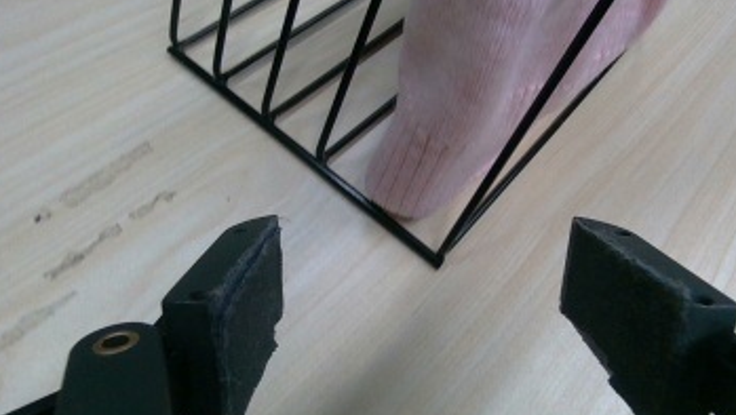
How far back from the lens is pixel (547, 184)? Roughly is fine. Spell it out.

Twenty centimetres

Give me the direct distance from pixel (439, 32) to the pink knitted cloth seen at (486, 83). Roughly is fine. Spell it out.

Two centimetres

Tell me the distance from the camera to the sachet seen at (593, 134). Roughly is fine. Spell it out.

Not found

